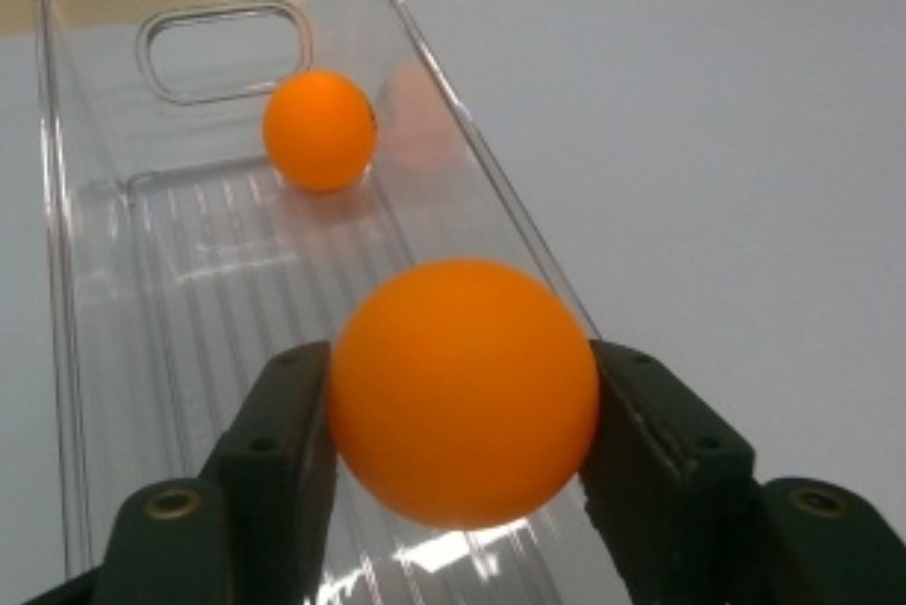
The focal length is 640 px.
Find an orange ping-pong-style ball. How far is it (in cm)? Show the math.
Pixel: (320, 128)
Endpoints: (320, 72), (320, 190)
Size in the image = 190 − 72 = 118 px
Actual size ≈ 3.9 cm
Depth = focal length × actual size ÷ size in the image = 640 × 3.9 ÷ 118 = 21.2 cm
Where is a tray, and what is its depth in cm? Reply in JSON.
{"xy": [219, 267], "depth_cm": 22.4}
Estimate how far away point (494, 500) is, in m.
0.078
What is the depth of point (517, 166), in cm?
26.0
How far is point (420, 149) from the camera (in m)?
0.262
